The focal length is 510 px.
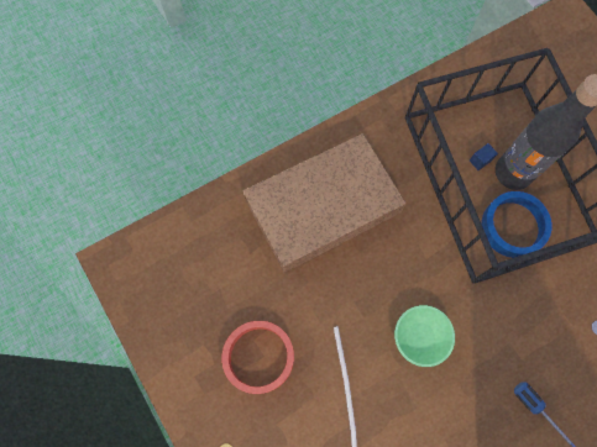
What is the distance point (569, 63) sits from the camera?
821 millimetres

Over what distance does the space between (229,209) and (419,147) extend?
0.30m

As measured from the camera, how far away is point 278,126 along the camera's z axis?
6.011 ft

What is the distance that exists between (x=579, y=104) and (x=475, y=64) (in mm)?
290

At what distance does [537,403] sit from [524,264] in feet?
0.62

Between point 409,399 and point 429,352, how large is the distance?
67 mm

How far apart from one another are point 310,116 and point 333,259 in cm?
120.0

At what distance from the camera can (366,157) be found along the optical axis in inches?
28.64

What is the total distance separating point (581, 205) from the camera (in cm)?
73.5

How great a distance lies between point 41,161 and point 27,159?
4.5 cm

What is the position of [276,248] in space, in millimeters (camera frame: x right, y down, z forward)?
(-29, 34, 688)

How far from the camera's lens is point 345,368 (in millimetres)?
672

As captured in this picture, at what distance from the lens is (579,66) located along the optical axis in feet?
2.69

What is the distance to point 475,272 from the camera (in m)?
0.72

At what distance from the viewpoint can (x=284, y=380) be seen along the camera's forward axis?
666 mm

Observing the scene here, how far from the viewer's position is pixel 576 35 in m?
0.84

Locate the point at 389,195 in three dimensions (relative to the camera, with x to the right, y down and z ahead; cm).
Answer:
(12.9, -3.9, 70.9)

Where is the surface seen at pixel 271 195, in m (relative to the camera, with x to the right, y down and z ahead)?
(-0.036, -0.038, 0.711)
